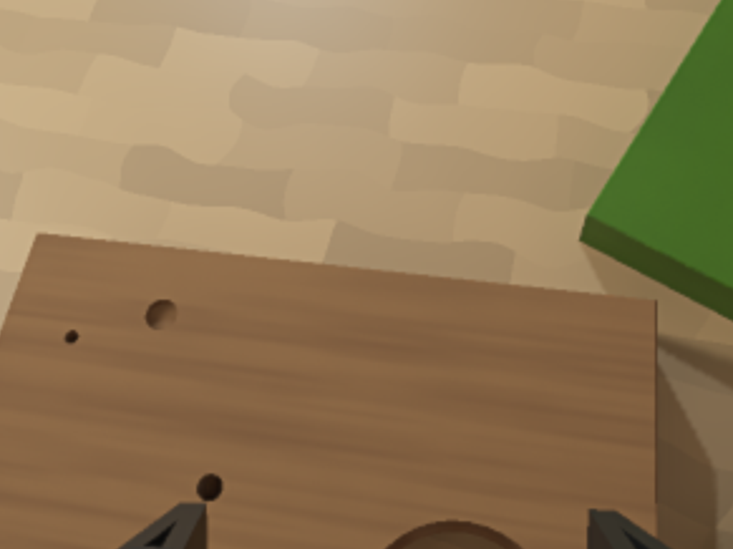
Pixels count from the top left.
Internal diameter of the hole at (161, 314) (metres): 0.010 m
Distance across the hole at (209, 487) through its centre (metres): 0.007 m
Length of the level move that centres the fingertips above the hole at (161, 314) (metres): 0.097 m
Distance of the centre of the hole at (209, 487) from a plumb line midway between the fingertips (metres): 0.055 m
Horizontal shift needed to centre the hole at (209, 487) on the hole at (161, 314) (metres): 0.052 m
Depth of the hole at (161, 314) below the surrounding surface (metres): 0.003 m
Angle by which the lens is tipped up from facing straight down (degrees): 24°
